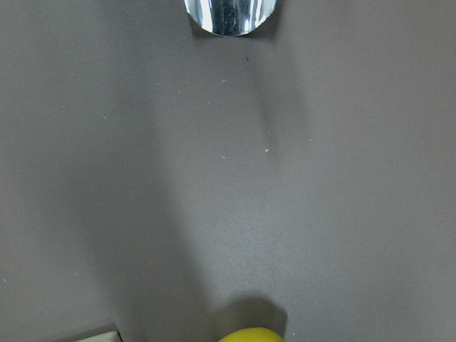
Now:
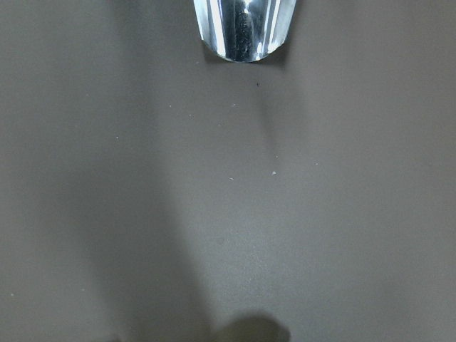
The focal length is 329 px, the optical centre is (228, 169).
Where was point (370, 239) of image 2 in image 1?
[367, 216]
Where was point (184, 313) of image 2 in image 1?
[179, 296]
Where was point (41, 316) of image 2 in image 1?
[35, 301]
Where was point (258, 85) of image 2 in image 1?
[248, 59]
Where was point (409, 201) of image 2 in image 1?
[406, 176]
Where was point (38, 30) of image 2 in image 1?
[22, 9]
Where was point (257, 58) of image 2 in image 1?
[245, 32]
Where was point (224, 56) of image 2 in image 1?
[211, 31]
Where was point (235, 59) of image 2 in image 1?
[223, 33]
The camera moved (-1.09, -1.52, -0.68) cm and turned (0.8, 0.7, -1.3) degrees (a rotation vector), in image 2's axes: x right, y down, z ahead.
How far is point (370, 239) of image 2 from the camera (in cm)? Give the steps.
Match in image 1: (367, 216)
Lens distortion: small
With the camera's turn undone = (367, 216) rotated by (-0.8, -0.7, 1.3) degrees = (361, 224)
Shift in y = 224 - 239 = -15 px
Pixels from centre = 224 - 169 = 55 px
Depth = (focal length * move down - pixels from centre * move ahead) / shift = (329 * (-1.52) - 55 * (-0.68)) / (-15) = (-500.08 - (-37.4)) / (-15) = -462.68 / (-15) = 30.8 cm
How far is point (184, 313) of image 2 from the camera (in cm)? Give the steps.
Match in image 1: (179, 296)
Lens distortion: small
With the camera's turn undone = (179, 296) rotated by (-0.8, -0.7, 1.3) degrees = (172, 300)
Shift in y = 300 - 313 = -13 px
Pixels from centre = 300 - 169 = 131 px
Depth = (focal length * move down - pixels from centre * move ahead) / shift = (329 * (-1.52) - 131 * (-0.68)) / (-13) = (-500.08 - (-89.08)) / (-13) = -411 / (-13) = 31.6 cm
